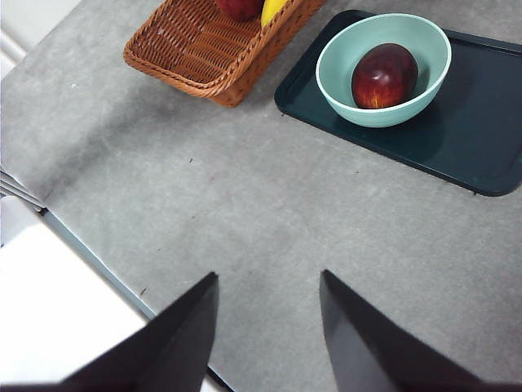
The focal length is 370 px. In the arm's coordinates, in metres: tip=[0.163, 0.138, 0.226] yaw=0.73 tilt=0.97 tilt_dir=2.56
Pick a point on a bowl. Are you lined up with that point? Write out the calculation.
Bowl: at (359, 42)
Going straight down, the gripper lands at: (359, 363)
Gap right in the picture ≈ 0.044 m
Gap up in the picture ≈ 0.298 m
Picture right, in the arm's axes = (cos(yaw), sin(yaw)) = (cos(0.73), sin(0.73)) = (0.745, 0.667)
Picture up, in the arm's axes = (-sin(yaw), cos(yaw)) = (-0.667, 0.745)
Move = gap right × picture right + gap up × picture up = 0.044 × (0.745, 0.667) + 0.298 × (-0.667, 0.745) = (-0.166, 0.251) m
Goal = tip + move = (0.163, 0.138) + (-0.166, 0.251) = (-0.003, 0.389) m
Length of the move = √((-0.166)² + 0.251²) = 0.301 m
Lined up (within 0.02 m)? 0.301 ≥ 0.02, so no
